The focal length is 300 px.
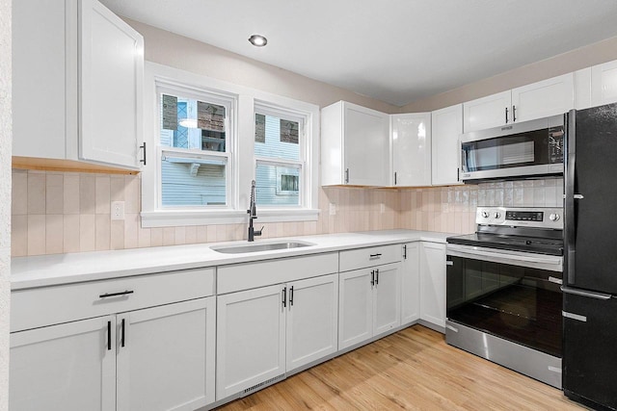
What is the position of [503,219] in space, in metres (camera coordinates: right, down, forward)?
(1.75, 0.13, 2.68)

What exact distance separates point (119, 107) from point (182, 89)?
72cm

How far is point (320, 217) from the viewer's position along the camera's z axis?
3.06 m

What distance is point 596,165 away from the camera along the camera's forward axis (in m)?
1.75

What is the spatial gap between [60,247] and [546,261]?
10.1 feet

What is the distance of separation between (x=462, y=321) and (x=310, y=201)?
169cm

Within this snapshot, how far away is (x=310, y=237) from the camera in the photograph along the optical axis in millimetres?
2857

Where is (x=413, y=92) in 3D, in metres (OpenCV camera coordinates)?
(1.19, -1.28, 3.39)

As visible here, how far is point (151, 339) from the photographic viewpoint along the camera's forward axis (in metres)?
1.52

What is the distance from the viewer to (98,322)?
1.38m

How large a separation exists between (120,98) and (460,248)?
2.64 m

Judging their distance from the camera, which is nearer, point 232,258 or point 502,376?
point 232,258

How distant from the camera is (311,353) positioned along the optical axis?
2.15 m

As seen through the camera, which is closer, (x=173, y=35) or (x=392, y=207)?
(x=173, y=35)

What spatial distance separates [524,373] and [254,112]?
9.43 ft

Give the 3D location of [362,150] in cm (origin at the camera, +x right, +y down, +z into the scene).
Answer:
(54, -55, 301)

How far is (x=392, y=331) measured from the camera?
2.76 meters

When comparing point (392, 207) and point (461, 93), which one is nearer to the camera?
point (461, 93)

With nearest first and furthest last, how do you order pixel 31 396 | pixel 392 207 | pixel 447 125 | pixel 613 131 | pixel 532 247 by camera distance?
1. pixel 31 396
2. pixel 613 131
3. pixel 532 247
4. pixel 447 125
5. pixel 392 207

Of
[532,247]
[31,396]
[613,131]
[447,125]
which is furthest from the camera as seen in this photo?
[447,125]

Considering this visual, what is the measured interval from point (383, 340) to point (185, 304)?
1.82 metres

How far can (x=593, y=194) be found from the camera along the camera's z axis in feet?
5.75

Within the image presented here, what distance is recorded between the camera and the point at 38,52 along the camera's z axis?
1.33 meters
